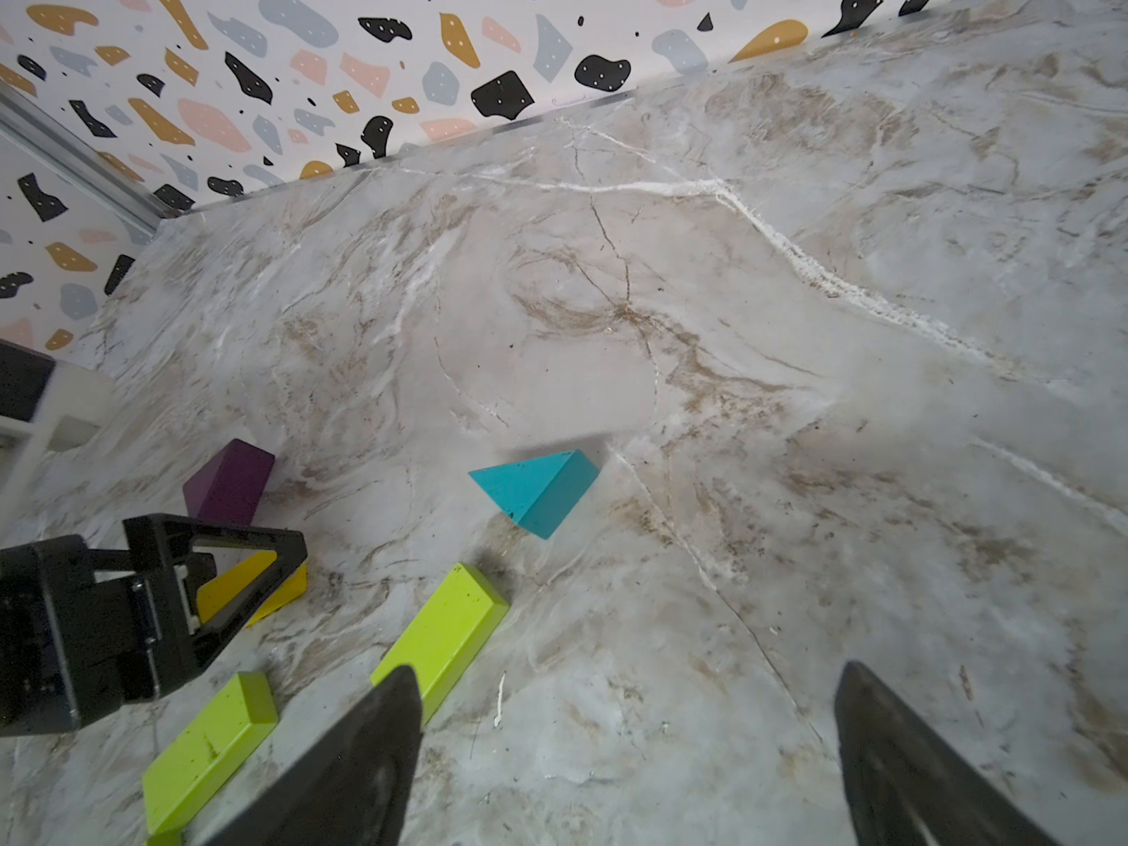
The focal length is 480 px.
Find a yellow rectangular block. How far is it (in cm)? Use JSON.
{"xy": [223, 589], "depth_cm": 23.0}
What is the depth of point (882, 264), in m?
0.237
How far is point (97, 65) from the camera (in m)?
0.463
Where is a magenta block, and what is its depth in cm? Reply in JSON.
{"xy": [223, 491], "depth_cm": 28.9}
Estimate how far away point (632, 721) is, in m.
0.185
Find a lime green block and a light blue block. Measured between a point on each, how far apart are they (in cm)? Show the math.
Lime green block: at (195, 765), depth ≈ 22.3 cm
Light blue block: at (538, 488), depth ≈ 21.1 cm
Offset across the image ≈ 20.5 cm
Depth offset = 22.3 − 21.1 = 1.2 cm
Straight-line distance = √(offset across the image² + depth offset²) = √(20.5² + 1.2²) = 20.5 cm
